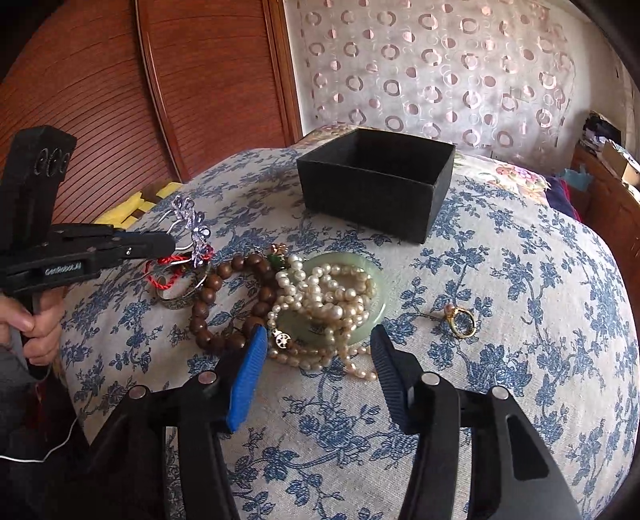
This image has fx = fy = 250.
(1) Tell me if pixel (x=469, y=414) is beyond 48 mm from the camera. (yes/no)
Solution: Yes.
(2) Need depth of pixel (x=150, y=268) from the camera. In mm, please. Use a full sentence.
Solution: The distance from the camera to pixel (x=150, y=268) comes out to 221 mm.
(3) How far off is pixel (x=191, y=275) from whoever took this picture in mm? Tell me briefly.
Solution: Pixel (x=191, y=275) is at a depth of 206 mm.
